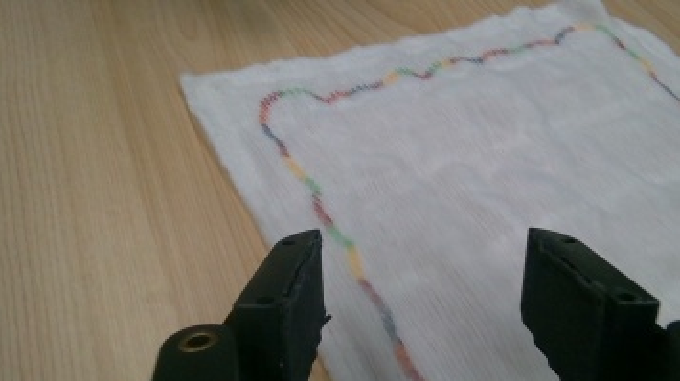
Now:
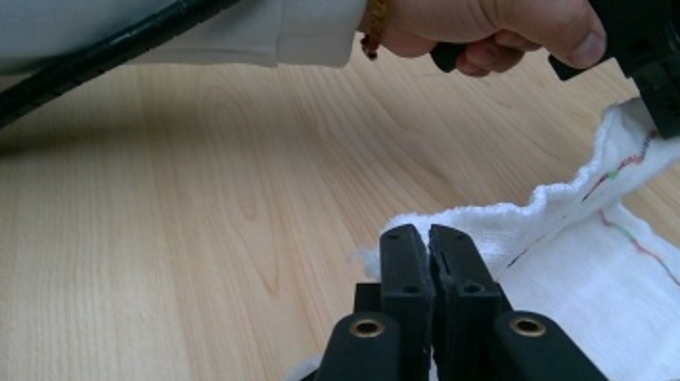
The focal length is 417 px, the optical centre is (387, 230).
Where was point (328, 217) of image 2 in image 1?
[272, 35]
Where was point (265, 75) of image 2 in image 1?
out of view
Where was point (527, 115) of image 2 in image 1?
out of view
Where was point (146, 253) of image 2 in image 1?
[86, 71]
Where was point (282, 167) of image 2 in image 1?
out of view
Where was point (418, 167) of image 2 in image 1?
out of view
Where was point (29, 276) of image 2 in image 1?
out of view
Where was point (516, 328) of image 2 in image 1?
on the gripper
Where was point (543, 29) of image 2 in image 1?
out of view
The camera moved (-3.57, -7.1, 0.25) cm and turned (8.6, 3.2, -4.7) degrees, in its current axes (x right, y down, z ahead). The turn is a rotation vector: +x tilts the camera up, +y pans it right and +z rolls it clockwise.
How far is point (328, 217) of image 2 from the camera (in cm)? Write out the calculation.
Match in image 1: (272, 35)
Lens distortion: small
Corrected for the turn = (272, 35) rotated by (-8.6, -3.2, 4.7) degrees = (267, 95)
Shift in y = 95 - 217 = -122 px
Pixels from centre = 95 - 230 = -135 px
Depth = (focal length × move down - pixels from centre × move ahead) / shift = (417 × (-7.1) - (-135) × 0.25) / (-122) = (-2960.7 - (-33.75)) / (-122) = -2926.95 / (-122) = 24.0 cm
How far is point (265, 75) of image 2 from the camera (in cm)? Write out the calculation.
Match in image 1: out of view, so can't triangulate
Estimated depth ≈ 30.9 cm
